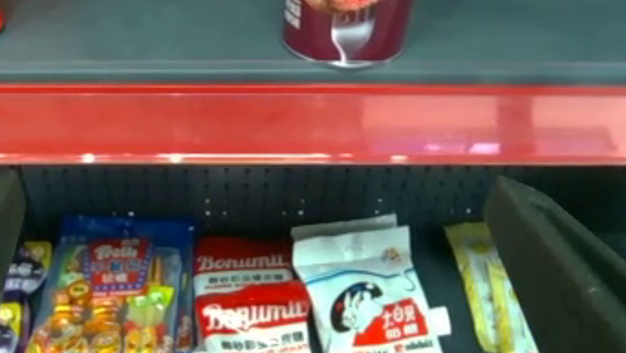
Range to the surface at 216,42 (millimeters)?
329
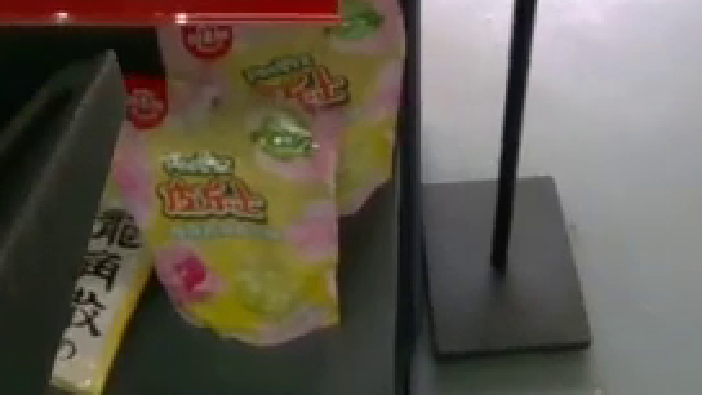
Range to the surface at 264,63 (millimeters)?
596
